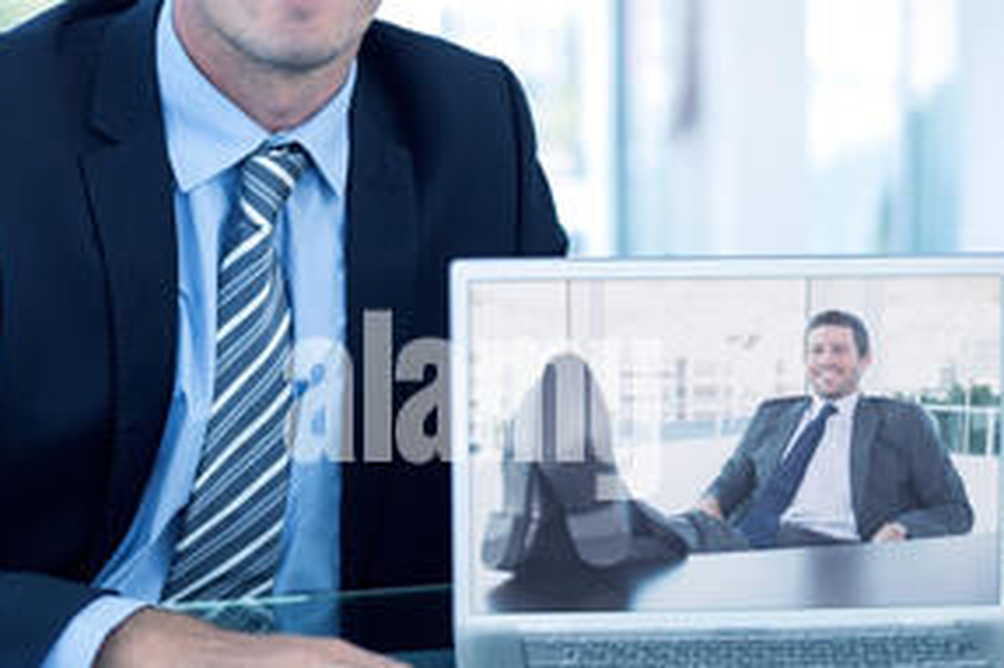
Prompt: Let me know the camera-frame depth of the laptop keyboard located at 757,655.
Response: roughly 1.41 meters

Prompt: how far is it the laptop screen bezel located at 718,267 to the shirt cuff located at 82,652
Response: roughly 0.46 meters

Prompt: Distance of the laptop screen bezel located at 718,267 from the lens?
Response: roughly 1.48 meters

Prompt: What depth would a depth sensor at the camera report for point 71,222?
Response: roughly 1.68 meters

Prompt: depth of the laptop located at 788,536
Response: roughly 1.46 meters

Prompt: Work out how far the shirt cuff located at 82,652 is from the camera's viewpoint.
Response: roughly 1.39 meters

